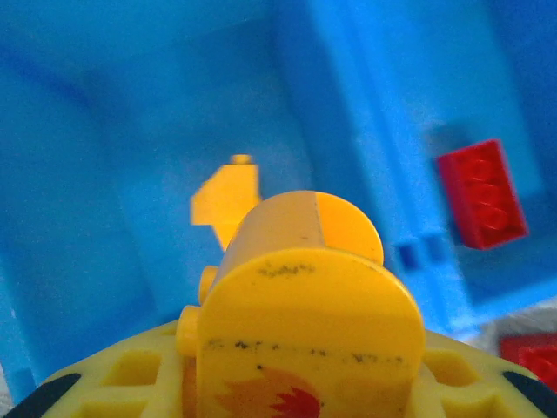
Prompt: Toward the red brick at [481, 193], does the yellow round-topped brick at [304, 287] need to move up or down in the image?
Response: up

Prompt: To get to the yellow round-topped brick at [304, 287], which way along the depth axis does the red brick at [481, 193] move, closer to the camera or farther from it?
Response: closer

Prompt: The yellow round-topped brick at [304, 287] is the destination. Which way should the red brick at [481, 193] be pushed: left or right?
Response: left

